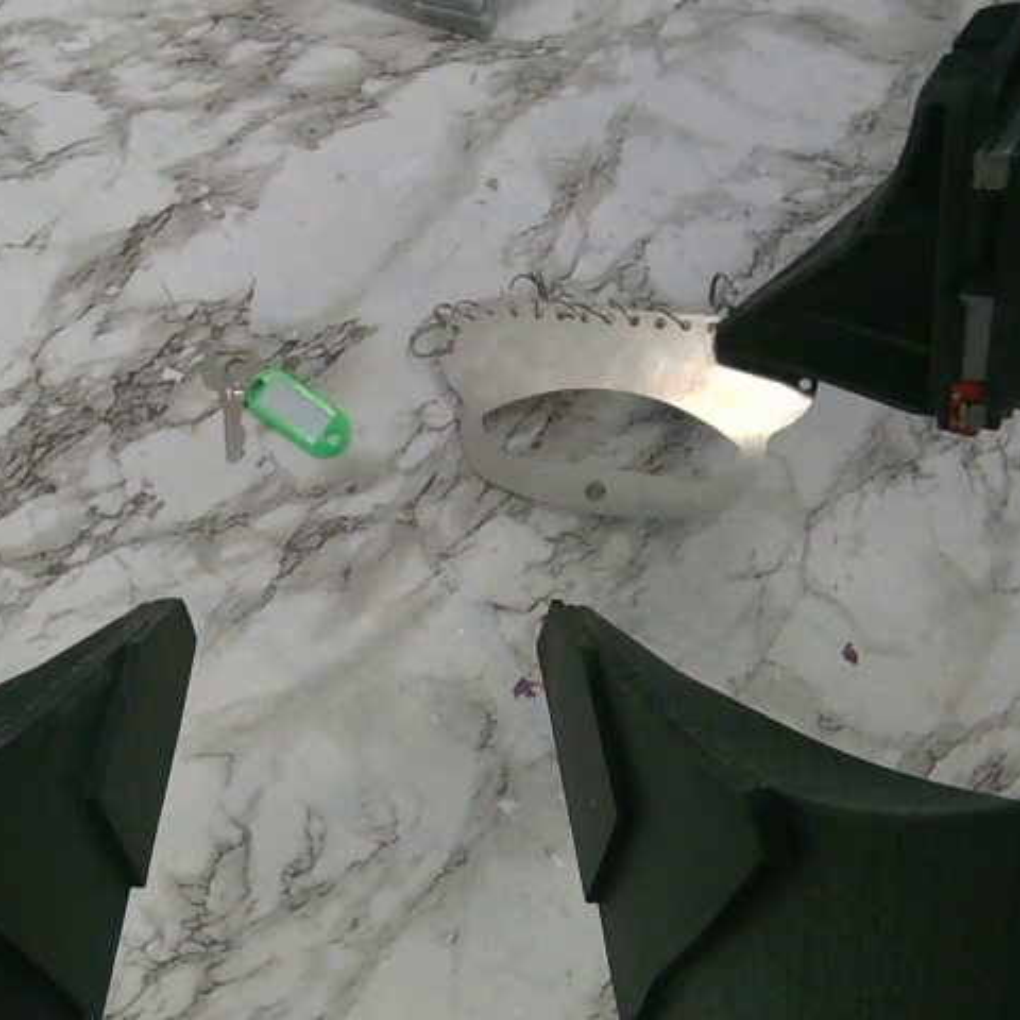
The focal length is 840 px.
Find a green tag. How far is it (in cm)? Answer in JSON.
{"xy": [294, 409], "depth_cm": 35.2}
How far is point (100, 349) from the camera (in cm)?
35.0
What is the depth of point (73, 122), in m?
0.381
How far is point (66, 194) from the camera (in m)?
0.369
